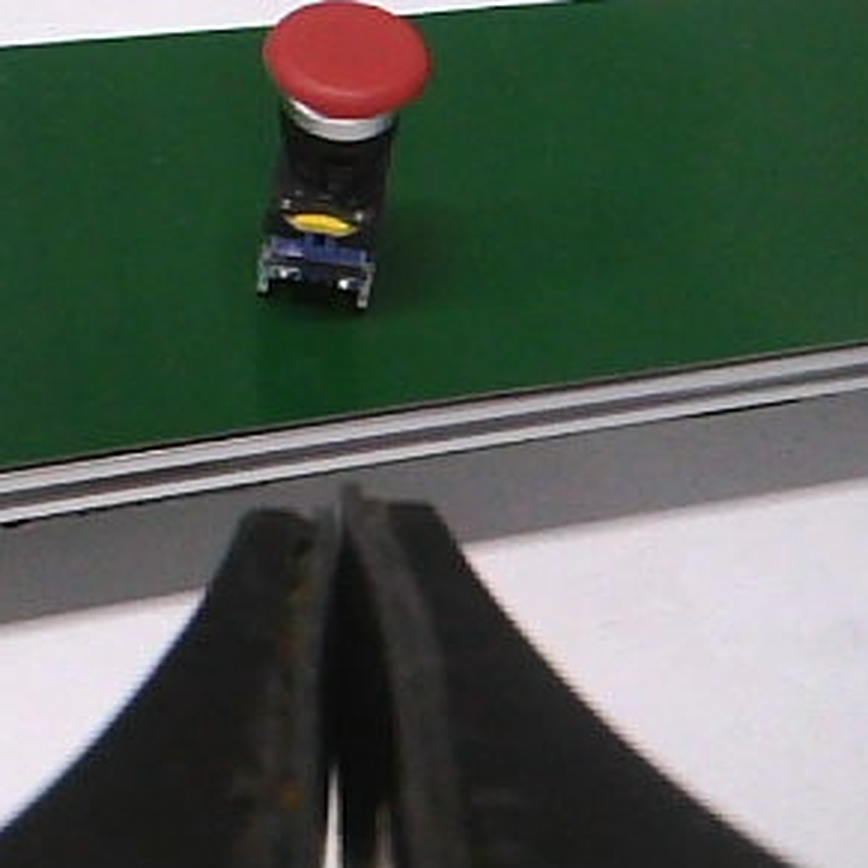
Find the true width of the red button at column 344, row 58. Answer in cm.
3.8
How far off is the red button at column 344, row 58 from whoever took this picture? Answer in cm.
33.2
